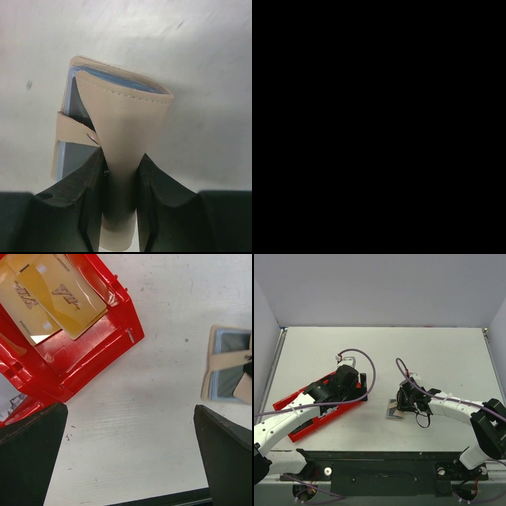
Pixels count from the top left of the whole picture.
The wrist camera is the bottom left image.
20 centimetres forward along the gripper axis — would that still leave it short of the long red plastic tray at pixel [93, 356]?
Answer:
no
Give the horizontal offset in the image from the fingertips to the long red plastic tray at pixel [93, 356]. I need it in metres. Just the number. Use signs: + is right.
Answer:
-0.042
